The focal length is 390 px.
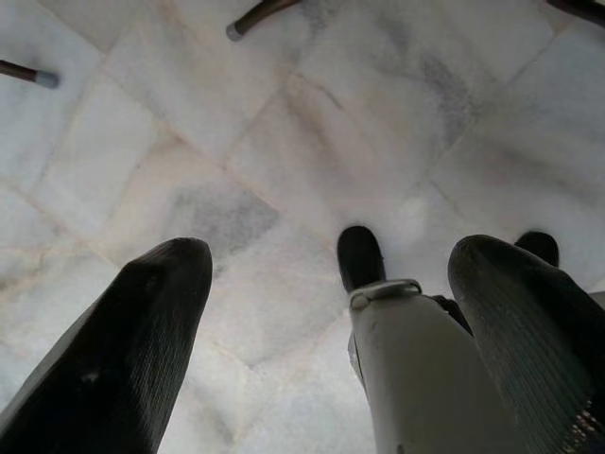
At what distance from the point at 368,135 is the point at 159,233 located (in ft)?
1.301

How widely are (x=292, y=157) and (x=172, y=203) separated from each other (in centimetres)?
22.4

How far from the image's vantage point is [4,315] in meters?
0.707

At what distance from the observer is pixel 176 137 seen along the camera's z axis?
66.1 centimetres

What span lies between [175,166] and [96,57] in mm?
240

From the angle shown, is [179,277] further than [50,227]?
No

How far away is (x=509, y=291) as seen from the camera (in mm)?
75

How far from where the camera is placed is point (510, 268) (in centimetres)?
7.8

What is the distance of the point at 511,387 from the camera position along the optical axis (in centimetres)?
7.7

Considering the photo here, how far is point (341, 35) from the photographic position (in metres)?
0.632

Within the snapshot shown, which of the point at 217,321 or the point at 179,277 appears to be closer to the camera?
the point at 179,277

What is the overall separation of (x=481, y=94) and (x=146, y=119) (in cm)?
56.6

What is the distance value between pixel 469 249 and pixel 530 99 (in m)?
0.651

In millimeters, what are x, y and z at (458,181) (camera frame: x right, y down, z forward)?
(248, -79, 631)

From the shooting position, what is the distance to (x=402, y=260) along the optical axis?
0.643m

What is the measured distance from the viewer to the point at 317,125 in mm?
643

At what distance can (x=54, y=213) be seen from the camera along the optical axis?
0.689 m

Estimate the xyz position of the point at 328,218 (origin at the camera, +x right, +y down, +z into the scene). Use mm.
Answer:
(36, -17, 649)

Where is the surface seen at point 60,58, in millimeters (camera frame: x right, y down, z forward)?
(-437, -303, 673)

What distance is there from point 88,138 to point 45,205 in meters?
0.146

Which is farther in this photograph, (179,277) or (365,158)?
(365,158)
